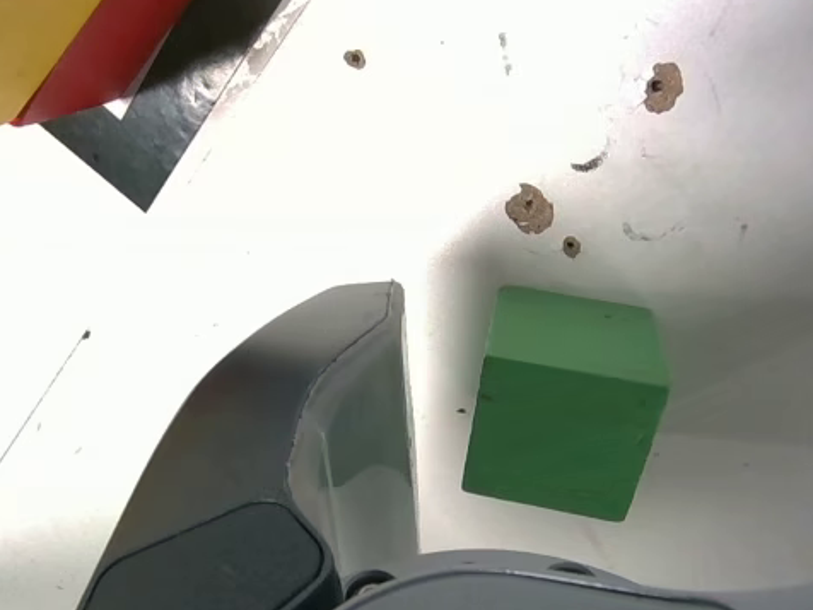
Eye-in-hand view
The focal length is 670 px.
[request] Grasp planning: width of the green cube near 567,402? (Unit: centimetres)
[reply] Just about 4cm.
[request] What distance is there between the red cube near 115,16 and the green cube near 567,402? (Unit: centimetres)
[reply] Around 12cm.
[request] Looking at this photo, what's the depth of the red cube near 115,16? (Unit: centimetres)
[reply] It's roughly 13cm from the lens.
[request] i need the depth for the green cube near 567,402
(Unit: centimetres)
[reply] It's 15cm away.
